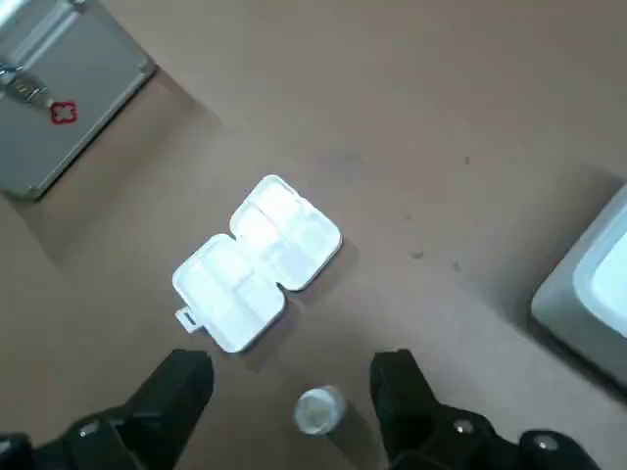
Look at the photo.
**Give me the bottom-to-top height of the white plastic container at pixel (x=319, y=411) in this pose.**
0.047 meters

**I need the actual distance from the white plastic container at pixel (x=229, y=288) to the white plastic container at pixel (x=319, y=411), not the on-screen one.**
0.148 meters

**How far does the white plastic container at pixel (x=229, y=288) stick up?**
0.027 meters

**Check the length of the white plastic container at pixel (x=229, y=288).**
0.163 meters

